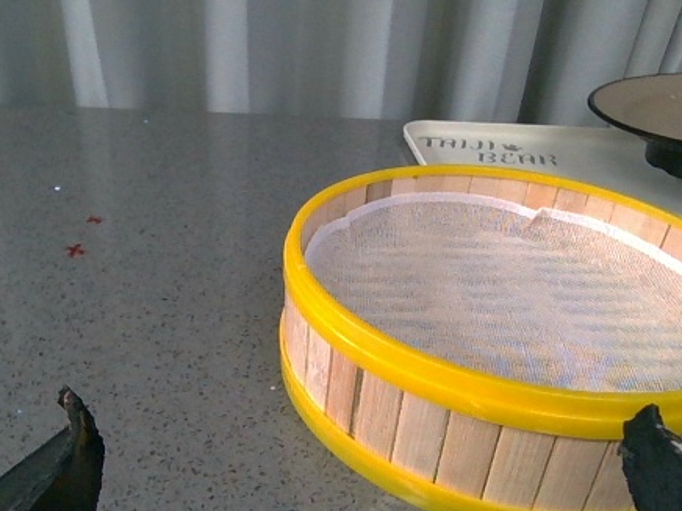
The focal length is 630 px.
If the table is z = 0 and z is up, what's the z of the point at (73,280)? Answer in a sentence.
Measured up from the table, the point at (73,280) is at 0.0 centimeters.

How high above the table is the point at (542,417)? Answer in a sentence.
Relative to the table, the height of the point at (542,417) is 5.8 centimeters.

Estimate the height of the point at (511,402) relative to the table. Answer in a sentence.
Relative to the table, the height of the point at (511,402) is 6.1 centimeters.

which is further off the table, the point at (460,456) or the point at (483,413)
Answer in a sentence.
The one that's higher is the point at (483,413).

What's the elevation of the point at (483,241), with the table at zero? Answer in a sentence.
Measured up from the table, the point at (483,241) is at 3.3 centimeters.

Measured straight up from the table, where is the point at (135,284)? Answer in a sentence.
The point at (135,284) is 0.0 centimeters above the table.

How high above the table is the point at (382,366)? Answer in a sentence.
Relative to the table, the height of the point at (382,366) is 5.8 centimeters.

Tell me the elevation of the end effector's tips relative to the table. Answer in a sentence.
To bring its tips level with the table, the hand must descend 12.2 centimeters.

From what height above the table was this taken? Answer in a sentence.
The lens's height over the table is 19.0 centimeters.

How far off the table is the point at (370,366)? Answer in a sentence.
Relative to the table, the height of the point at (370,366) is 5.5 centimeters.

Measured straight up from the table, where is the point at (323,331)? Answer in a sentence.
The point at (323,331) is 5.7 centimeters above the table.

